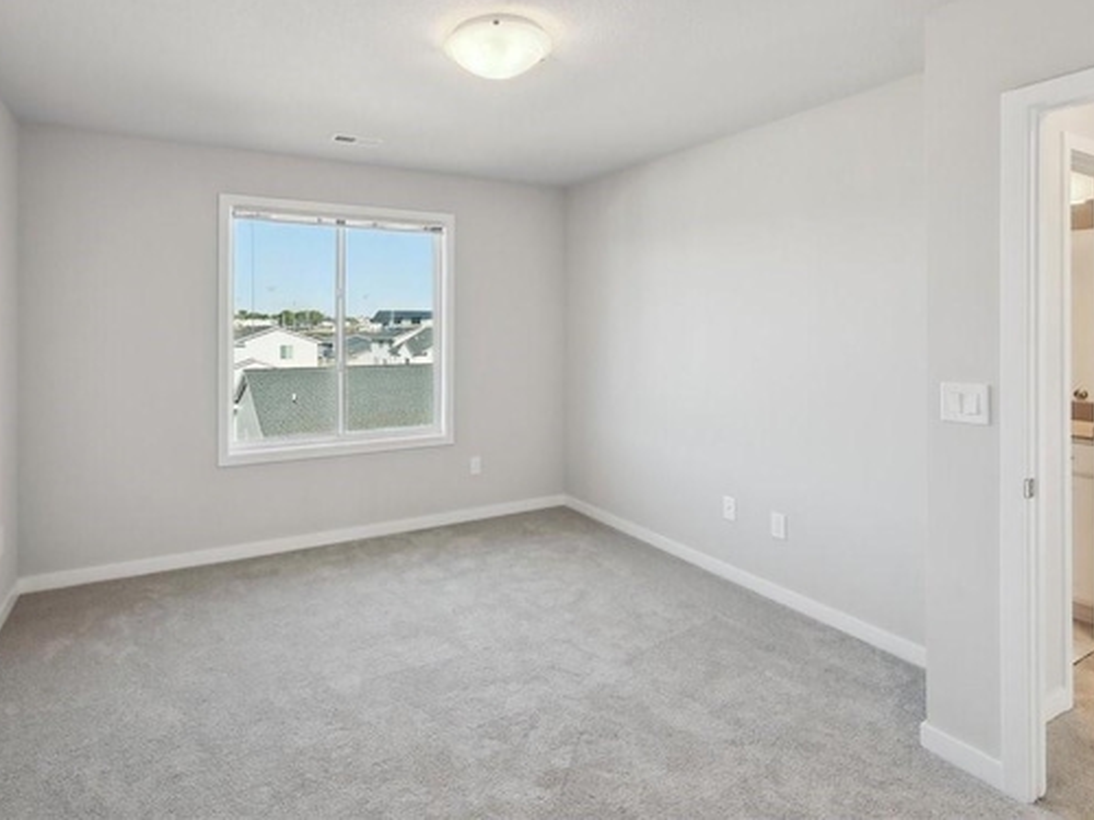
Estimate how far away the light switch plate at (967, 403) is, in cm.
204.1
